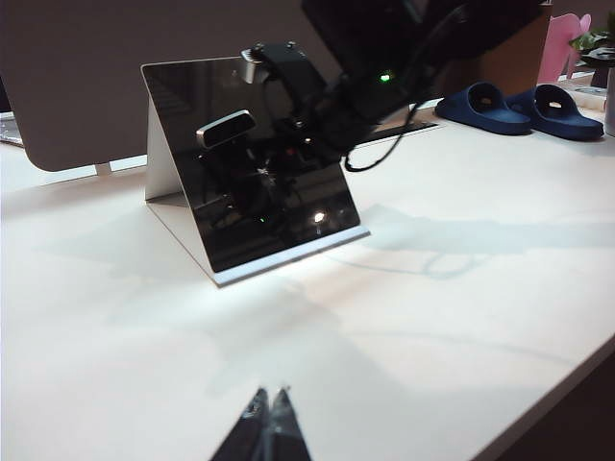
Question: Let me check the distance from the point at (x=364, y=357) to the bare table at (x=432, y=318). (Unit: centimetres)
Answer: Approximately 7.8 cm

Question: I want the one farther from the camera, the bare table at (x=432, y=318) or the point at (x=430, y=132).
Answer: The point at (x=430, y=132)

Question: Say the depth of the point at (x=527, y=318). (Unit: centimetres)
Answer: Approximately 37.5 cm

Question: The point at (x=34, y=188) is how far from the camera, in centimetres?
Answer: Approximately 66.7 cm

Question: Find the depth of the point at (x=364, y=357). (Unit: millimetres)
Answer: Approximately 335 mm

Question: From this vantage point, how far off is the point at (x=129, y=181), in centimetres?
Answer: Approximately 68.7 cm

